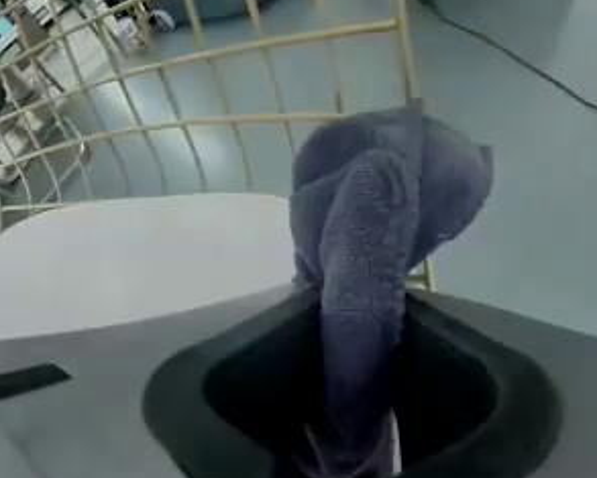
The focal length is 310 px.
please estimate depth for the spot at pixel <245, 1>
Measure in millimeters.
~1053mm
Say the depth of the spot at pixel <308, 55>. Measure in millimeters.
~949mm
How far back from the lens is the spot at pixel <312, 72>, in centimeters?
~91.8cm
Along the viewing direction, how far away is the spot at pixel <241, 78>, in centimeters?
~102.3cm
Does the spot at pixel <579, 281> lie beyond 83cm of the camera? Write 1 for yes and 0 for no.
0
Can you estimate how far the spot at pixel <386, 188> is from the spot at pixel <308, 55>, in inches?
~42.0in
